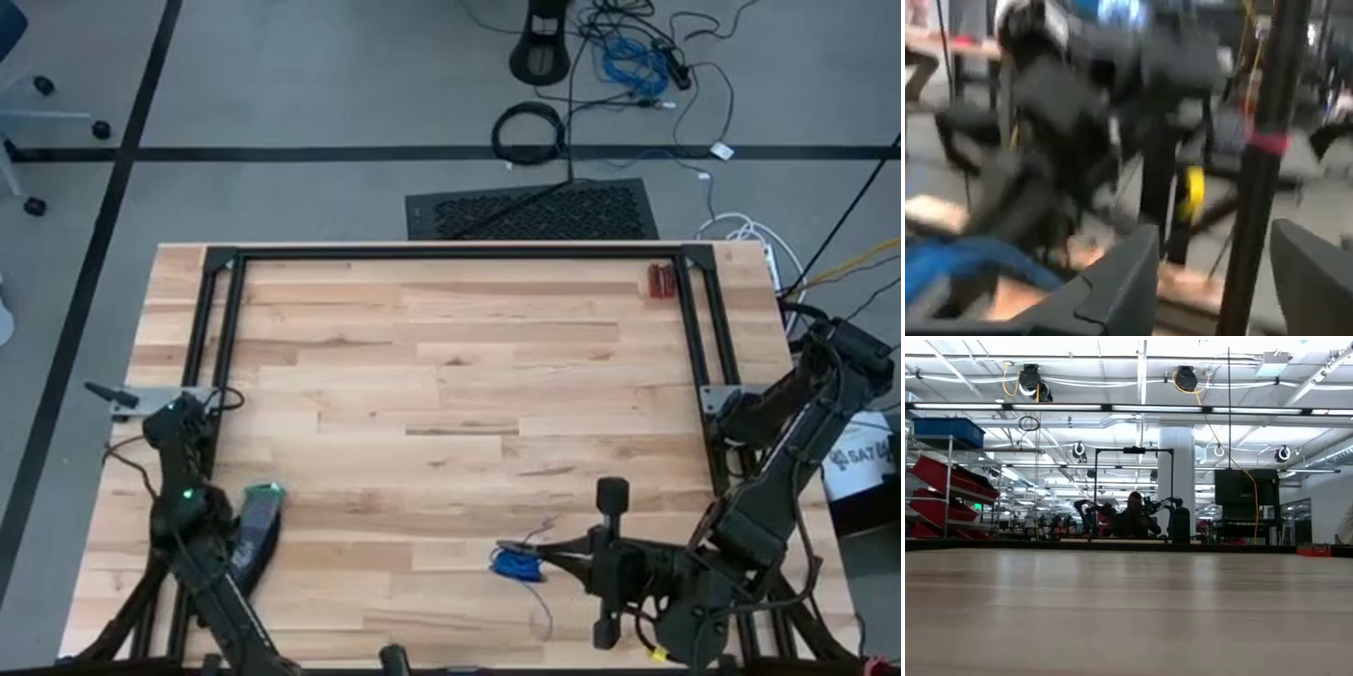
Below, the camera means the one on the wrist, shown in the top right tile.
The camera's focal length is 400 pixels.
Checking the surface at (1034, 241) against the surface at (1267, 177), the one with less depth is the surface at (1034, 241).
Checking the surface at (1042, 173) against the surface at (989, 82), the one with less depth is the surface at (1042, 173).
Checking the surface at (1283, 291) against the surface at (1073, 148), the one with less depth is the surface at (1283, 291).
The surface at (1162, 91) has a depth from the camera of 276 millimetres.
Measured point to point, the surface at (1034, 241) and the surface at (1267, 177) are 299 millimetres apart.
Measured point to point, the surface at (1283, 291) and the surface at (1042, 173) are 212 millimetres apart.
